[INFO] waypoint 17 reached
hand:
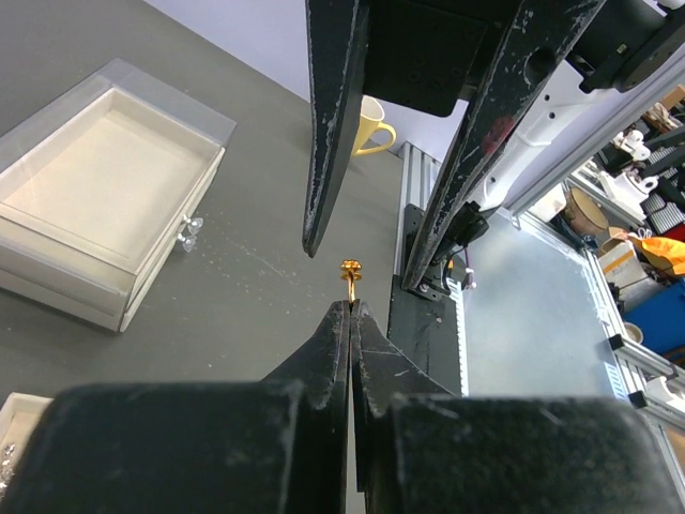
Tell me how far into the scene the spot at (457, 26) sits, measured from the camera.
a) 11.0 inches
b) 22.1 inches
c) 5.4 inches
c) 5.4 inches

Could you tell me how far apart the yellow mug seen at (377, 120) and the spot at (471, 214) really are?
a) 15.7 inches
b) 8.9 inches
b) 8.9 inches

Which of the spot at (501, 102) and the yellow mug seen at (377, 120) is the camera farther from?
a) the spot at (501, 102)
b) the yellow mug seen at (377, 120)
b) the yellow mug seen at (377, 120)

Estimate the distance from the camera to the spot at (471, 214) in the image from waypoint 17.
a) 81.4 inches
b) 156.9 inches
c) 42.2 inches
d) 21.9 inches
d) 21.9 inches

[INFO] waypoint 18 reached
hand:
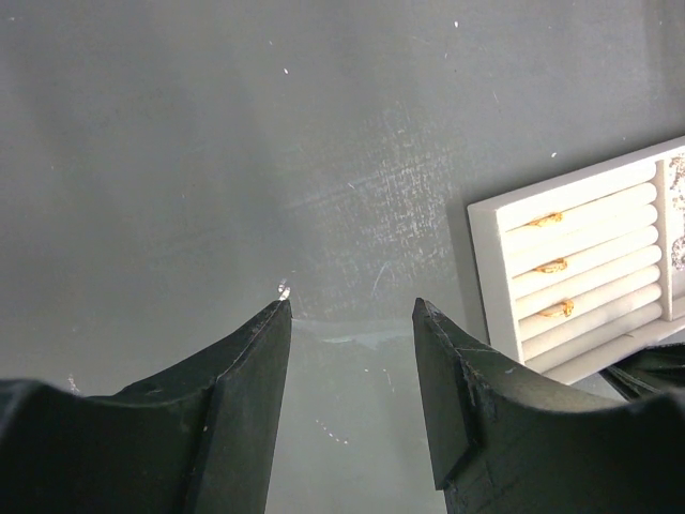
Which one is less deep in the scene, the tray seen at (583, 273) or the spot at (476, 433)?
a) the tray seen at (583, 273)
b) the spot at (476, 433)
b) the spot at (476, 433)

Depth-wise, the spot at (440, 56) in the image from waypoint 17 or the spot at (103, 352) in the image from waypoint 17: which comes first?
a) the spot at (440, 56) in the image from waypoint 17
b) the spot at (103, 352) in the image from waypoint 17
a) the spot at (440, 56) in the image from waypoint 17

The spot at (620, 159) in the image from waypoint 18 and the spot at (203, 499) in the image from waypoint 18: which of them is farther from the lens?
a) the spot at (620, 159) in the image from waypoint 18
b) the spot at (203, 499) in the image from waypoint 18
a) the spot at (620, 159) in the image from waypoint 18

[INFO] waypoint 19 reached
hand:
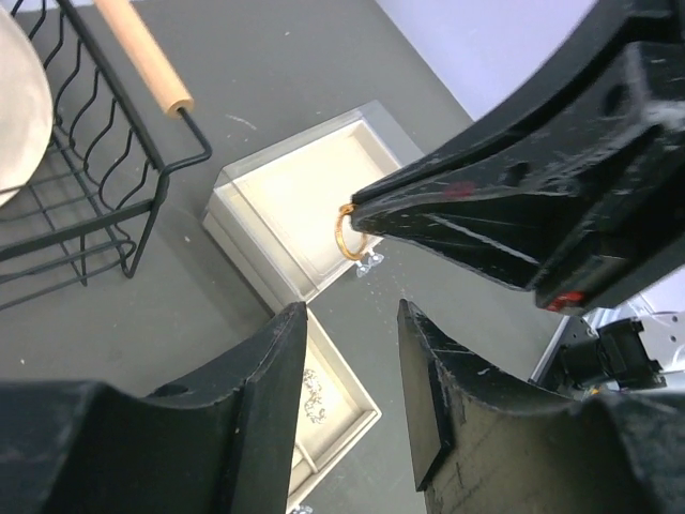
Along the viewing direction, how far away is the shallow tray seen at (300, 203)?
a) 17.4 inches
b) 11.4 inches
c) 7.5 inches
a) 17.4 inches

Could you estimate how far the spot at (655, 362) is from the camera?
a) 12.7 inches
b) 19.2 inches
b) 19.2 inches

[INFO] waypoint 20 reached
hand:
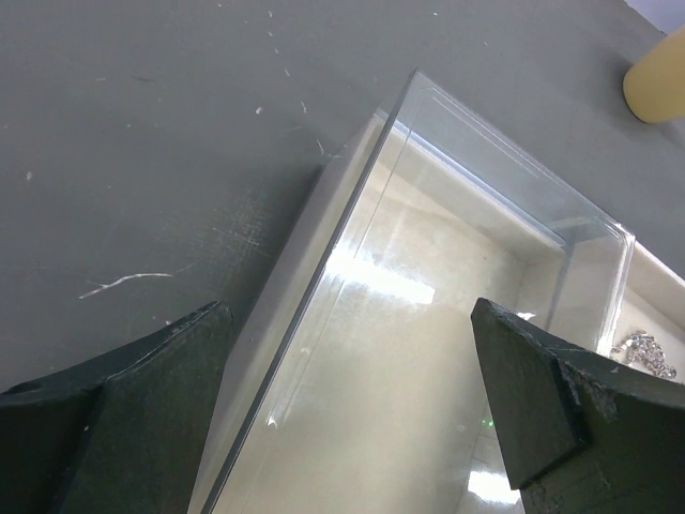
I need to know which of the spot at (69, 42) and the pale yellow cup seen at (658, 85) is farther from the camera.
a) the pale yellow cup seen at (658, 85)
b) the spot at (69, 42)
a) the pale yellow cup seen at (658, 85)

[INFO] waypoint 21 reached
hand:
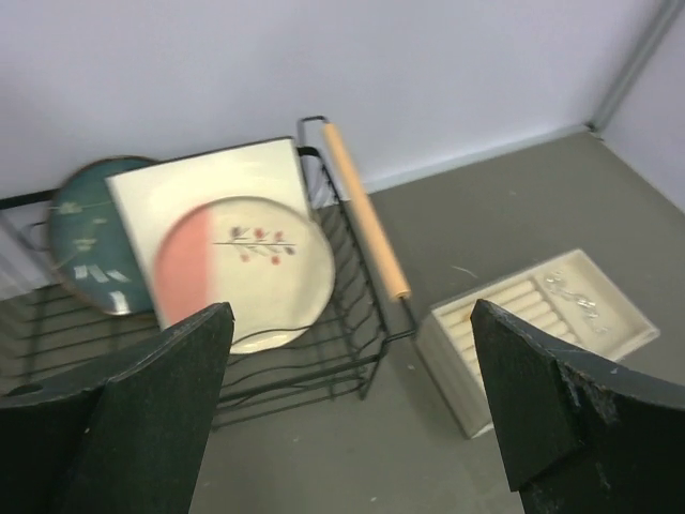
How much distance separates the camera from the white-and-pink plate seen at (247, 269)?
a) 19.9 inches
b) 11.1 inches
a) 19.9 inches

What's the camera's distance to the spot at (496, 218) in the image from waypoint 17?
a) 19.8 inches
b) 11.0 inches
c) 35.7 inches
c) 35.7 inches

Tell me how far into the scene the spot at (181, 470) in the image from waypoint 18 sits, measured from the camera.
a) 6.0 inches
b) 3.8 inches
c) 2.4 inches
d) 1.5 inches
c) 2.4 inches

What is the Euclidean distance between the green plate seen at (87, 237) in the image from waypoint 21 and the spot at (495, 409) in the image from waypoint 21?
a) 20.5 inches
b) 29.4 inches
a) 20.5 inches

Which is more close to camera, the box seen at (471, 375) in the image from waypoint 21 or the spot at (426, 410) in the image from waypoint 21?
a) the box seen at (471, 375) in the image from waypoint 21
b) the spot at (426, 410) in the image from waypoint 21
a) the box seen at (471, 375) in the image from waypoint 21

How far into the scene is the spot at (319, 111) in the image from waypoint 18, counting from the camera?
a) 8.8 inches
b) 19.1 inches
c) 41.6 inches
a) 8.8 inches

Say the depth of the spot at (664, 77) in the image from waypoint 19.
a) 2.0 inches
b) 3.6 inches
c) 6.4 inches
b) 3.6 inches

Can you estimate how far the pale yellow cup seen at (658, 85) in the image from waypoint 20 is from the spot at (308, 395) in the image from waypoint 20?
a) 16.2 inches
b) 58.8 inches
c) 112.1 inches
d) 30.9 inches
a) 16.2 inches

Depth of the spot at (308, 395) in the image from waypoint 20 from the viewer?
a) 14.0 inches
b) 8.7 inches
b) 8.7 inches

